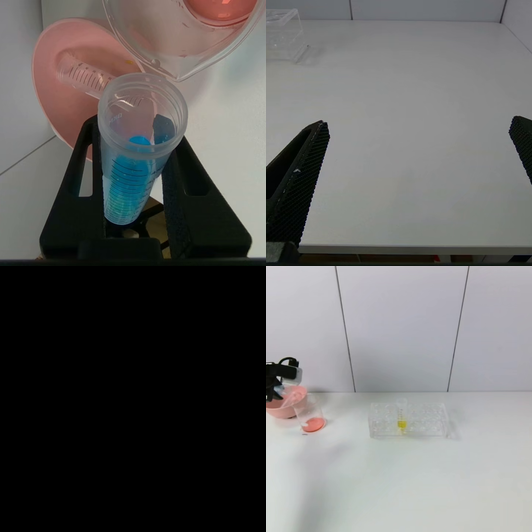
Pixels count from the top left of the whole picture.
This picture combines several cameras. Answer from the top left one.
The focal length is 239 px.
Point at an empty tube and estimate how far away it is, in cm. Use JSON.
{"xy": [82, 75], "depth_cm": 24.9}
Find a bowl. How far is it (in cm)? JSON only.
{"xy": [52, 92], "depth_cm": 27.8}
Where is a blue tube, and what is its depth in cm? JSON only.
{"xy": [134, 166], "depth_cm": 9.6}
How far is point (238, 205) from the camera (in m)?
0.283
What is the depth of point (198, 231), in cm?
6.7
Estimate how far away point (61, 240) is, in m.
0.066
